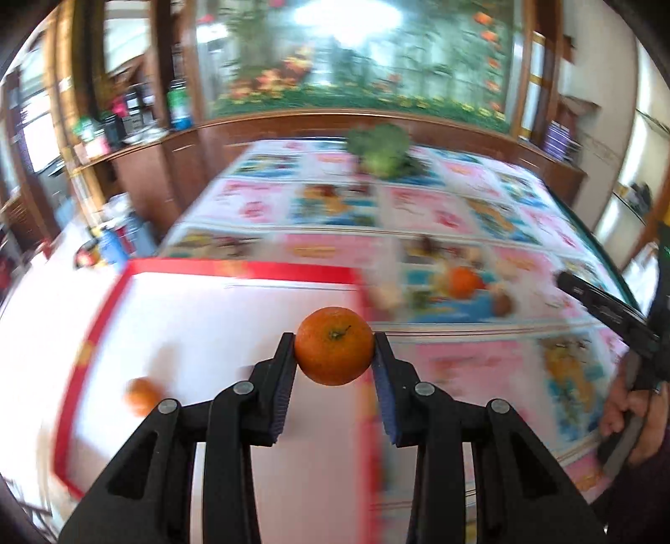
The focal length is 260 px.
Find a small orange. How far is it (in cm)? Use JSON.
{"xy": [333, 339], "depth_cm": 10.1}
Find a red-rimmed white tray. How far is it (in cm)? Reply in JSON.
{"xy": [191, 325], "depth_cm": 21.5}
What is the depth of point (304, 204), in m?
0.380
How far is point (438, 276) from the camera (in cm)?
27.7
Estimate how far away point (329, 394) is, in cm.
18.2
